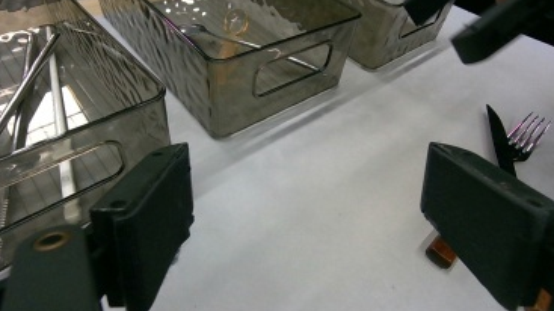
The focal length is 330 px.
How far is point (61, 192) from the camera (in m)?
0.212
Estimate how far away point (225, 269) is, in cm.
19.6
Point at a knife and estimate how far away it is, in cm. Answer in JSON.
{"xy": [498, 135], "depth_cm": 29.9}
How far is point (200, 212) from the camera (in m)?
0.221
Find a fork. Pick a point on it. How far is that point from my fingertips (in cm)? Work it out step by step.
Where the fingertips would meet: pixel (309, 161), depth ~ 11.4 cm
Fork: pixel (526, 135), depth ~ 31.3 cm
Ahead = object depth - fingertip depth = 31.3 - 11.4 = 19.9 cm
Right of the fingertips ~ 22.5 cm
Down from the fingertips ~ -1.2 cm
Straight-line distance = sqrt(ahead**2 + right**2 + down**2) = sqrt(19.9**2 + 22.5**2 + (-1.2)**2) = 30.1 cm
